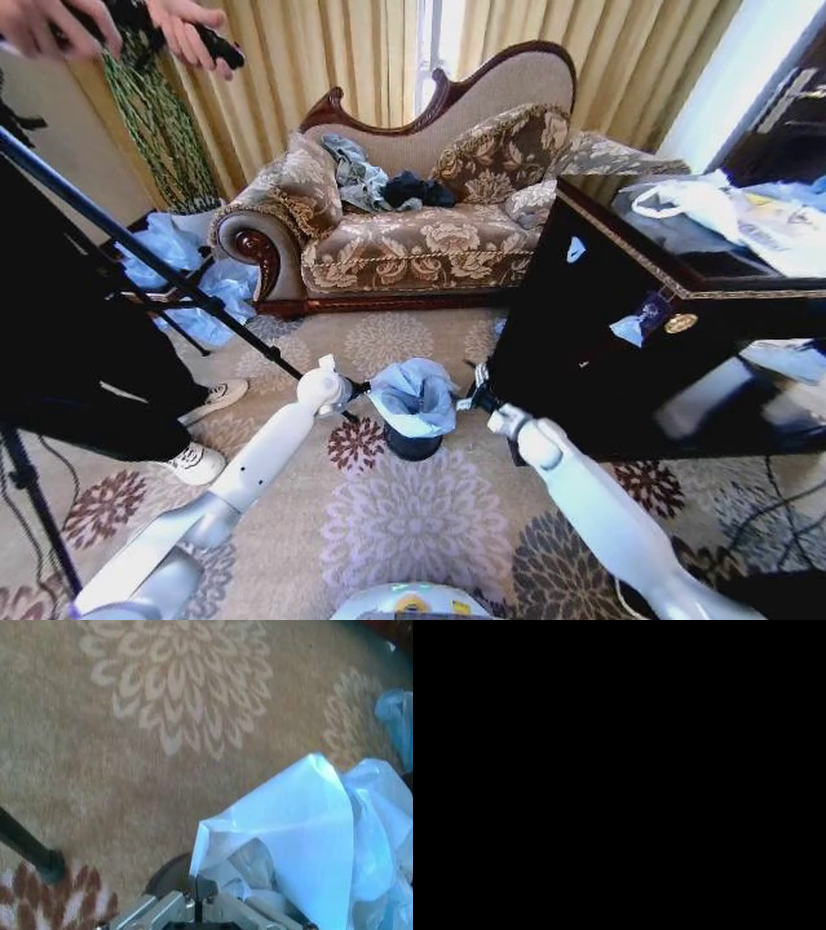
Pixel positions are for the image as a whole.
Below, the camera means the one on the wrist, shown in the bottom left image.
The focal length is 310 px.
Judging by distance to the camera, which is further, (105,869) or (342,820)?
(105,869)

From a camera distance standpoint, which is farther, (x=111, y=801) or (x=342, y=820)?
(x=111, y=801)

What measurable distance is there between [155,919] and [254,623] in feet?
2.258

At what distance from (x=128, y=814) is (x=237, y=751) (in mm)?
242

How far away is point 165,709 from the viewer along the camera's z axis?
0.554m

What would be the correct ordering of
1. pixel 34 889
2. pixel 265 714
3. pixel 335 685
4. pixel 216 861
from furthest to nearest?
pixel 335 685, pixel 265 714, pixel 34 889, pixel 216 861

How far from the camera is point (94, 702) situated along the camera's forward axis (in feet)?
1.616

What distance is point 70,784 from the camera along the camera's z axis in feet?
1.440

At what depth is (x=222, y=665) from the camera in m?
0.653

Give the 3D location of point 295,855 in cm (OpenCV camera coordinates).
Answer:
(6.0, 4.2, 21.7)

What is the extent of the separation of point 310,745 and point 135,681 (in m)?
0.411

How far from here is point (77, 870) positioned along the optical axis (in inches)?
16.20

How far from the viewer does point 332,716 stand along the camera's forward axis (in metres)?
0.784

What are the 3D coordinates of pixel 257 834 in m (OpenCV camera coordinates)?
(0.034, 0.030, 0.211)

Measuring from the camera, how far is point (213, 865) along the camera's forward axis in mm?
208

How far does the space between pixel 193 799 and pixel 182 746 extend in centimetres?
7.5

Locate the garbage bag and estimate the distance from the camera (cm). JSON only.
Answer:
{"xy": [318, 838], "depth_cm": 21.6}

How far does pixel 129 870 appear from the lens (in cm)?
44.9
